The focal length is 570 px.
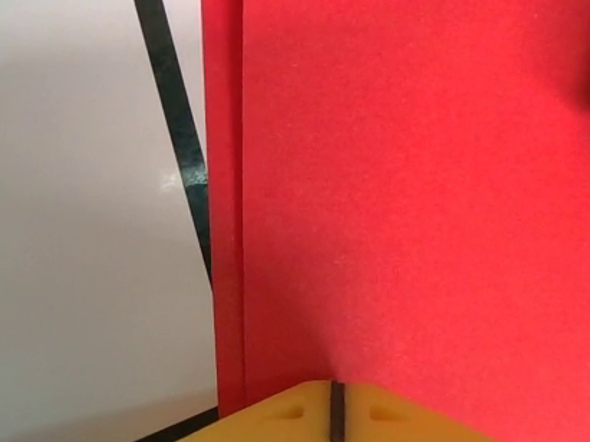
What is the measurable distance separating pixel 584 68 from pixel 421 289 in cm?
5.9

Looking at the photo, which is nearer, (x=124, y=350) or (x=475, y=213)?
(x=124, y=350)

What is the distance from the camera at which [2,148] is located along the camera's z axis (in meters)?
0.076

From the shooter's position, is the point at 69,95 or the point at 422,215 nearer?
the point at 69,95

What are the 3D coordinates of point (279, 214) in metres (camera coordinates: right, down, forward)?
(-0.002, -0.001, 0.090)

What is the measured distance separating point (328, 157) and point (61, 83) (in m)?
0.040

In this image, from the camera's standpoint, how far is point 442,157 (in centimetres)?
10.1

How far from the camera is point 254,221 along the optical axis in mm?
88

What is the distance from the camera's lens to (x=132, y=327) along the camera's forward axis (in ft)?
0.274

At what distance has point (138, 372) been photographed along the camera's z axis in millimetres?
84

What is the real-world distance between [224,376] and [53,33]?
0.181 feet

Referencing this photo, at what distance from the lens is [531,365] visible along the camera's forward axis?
112mm

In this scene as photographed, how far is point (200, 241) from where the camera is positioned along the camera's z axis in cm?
8.6

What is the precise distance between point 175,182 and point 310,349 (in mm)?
34

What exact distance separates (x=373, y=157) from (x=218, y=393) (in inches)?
1.79

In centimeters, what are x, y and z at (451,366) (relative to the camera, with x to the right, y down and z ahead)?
(2.9, 2.7, 10.4)

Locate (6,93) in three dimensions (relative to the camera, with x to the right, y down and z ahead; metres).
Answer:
(-0.038, -0.017, 0.075)

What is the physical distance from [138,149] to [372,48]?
42mm

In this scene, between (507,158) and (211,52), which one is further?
(507,158)

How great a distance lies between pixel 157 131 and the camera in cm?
8.3

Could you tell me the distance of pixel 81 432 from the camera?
0.082 m
